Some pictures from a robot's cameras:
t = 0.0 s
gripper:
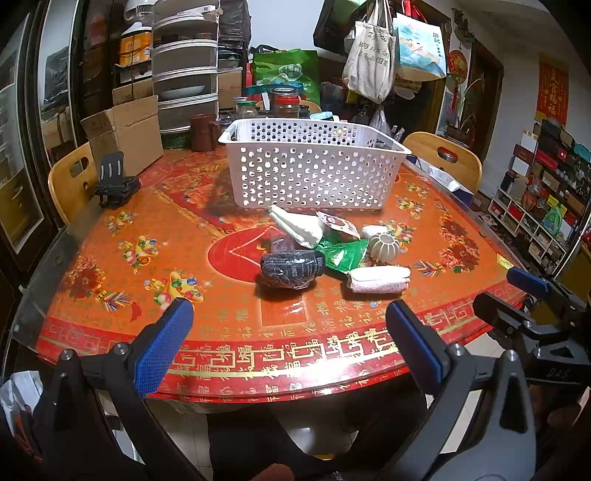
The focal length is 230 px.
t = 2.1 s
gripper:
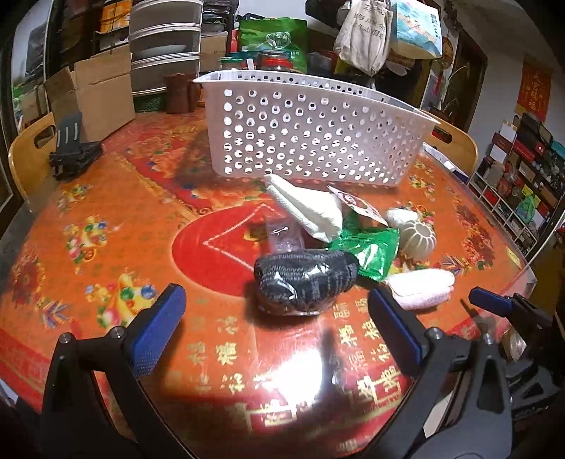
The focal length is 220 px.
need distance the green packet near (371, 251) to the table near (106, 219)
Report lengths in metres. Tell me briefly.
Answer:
Straight line: 0.278 m.
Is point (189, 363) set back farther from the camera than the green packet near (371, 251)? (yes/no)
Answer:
no
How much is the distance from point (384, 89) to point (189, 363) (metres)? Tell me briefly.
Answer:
They're about 1.280 m apart.
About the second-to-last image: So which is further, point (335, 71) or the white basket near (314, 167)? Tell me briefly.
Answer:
Point (335, 71) is the farther one.
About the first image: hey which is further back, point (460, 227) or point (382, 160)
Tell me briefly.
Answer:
It's point (460, 227).
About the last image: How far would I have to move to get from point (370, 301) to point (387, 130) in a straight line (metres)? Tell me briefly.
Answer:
The distance is about 0.197 m.
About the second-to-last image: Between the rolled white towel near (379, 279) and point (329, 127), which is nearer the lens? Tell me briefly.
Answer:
The rolled white towel near (379, 279) sits closer.
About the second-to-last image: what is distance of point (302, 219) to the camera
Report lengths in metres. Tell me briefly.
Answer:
It's roughly 0.293 m from the lens.
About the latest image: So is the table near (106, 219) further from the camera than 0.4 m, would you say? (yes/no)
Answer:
no
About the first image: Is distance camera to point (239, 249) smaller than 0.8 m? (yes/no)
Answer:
yes
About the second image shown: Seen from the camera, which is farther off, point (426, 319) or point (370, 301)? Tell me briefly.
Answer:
Point (426, 319).
